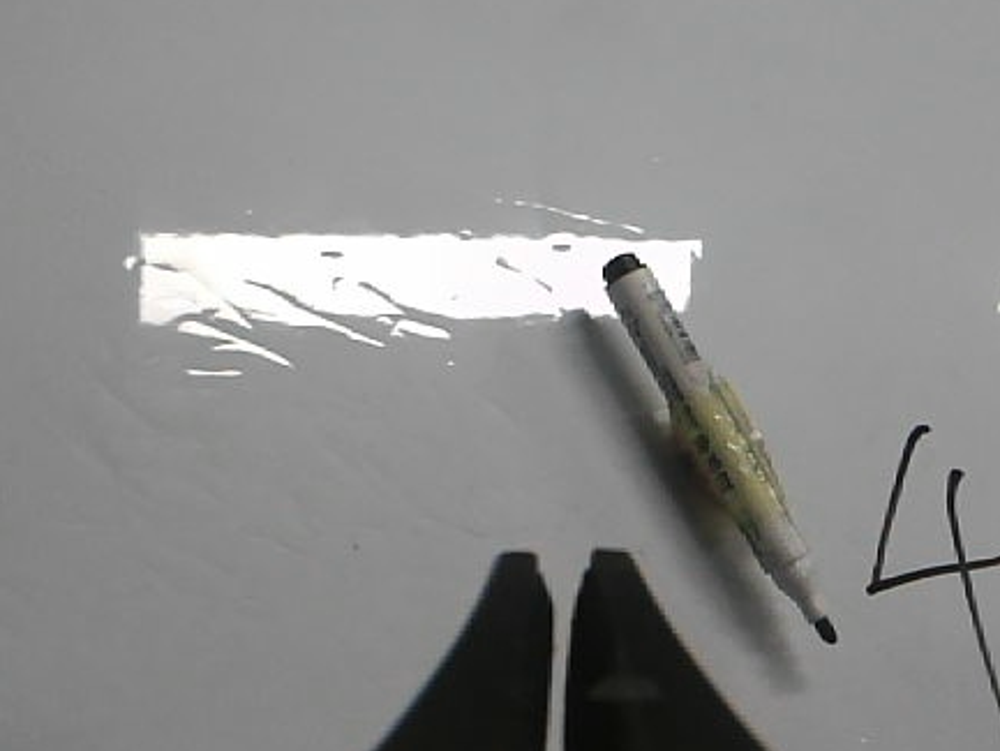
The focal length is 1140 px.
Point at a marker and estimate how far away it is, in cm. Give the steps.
Position in the image: (712, 424)
Edges: (608, 265), (816, 584)
Size in the image = √((816 - 608)² + (584 - 265)²) = 381 px
Physical size ≈ 11.4 cm
Distance = focal length · physical size / size in the image = 1140 · 11.4 / 381 = 34.1 cm
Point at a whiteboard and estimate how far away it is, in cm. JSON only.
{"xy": [839, 56], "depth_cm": 44.6}
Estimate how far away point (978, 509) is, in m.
0.381
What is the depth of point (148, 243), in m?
0.321
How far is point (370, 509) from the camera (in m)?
0.312
